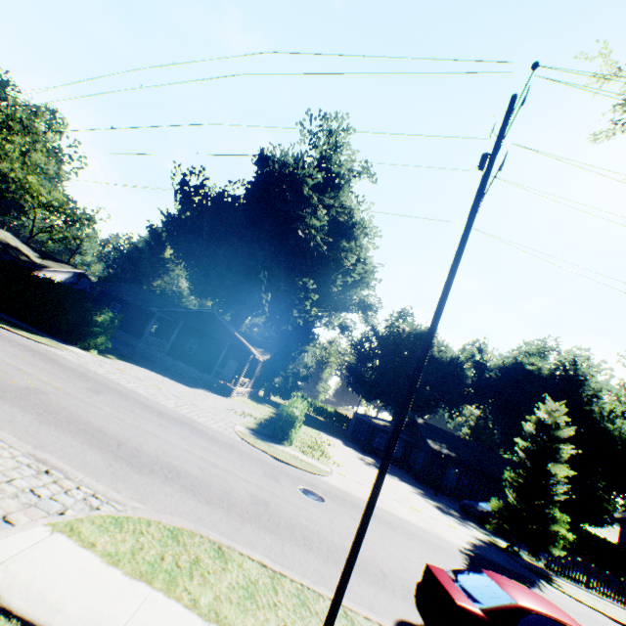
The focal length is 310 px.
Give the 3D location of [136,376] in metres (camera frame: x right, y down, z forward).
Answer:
(-11.08, 3.96, 19.64)

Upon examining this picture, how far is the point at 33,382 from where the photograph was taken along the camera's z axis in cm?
1065

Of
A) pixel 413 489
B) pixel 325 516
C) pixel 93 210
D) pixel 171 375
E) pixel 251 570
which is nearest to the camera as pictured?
pixel 251 570

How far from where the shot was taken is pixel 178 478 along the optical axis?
27.6 ft

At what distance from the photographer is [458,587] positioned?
633cm

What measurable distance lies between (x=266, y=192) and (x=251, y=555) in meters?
28.9

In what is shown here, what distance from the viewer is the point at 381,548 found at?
393 inches

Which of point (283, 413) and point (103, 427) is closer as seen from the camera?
point (103, 427)

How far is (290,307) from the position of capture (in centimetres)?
3709

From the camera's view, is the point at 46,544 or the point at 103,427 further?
the point at 103,427

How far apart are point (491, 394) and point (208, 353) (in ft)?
121

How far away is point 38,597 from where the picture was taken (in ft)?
12.1

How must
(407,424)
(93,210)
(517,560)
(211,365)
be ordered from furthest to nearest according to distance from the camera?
(93,210) > (407,424) > (211,365) > (517,560)

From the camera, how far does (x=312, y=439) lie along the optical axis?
26.3m

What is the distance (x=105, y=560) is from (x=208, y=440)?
8.66 meters

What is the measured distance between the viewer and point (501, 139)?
7.36m

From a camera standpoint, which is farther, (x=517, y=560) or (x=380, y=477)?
(x=517, y=560)

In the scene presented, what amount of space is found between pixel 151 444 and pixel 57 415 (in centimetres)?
269

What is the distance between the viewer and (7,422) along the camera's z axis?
737 cm

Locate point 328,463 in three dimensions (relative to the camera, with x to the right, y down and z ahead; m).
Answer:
(0.95, 9.38, 19.55)

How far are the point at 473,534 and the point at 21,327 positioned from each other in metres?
28.7

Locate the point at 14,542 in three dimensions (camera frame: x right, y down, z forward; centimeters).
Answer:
(-406, 311, 425)

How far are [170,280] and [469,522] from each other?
6295 cm
